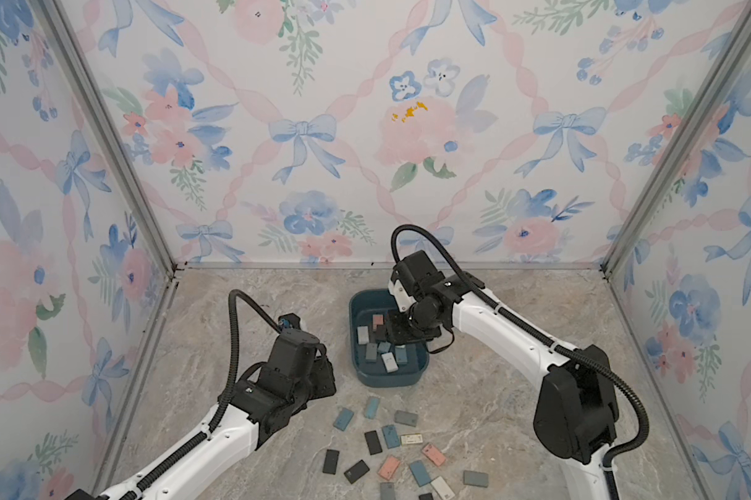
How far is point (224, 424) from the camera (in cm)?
54.5
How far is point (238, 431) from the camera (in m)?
0.55
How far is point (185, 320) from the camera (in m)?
1.11
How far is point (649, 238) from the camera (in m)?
1.11
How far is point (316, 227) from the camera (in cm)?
117.5
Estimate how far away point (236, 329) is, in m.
0.58
